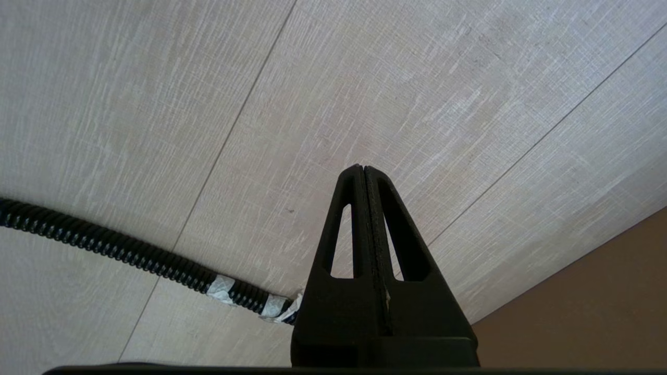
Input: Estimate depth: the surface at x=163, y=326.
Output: about 392 millimeters
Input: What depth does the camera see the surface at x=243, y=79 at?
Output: about 230 millimeters
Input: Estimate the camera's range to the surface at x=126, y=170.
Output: about 271 millimeters
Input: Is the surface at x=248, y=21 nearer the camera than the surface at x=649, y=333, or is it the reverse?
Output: the surface at x=248, y=21
